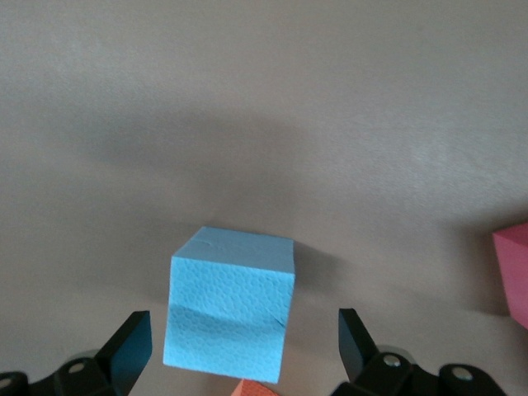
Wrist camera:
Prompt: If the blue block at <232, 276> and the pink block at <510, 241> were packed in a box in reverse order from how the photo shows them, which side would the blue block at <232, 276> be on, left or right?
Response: right

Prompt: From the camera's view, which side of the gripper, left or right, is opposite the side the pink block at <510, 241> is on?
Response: left

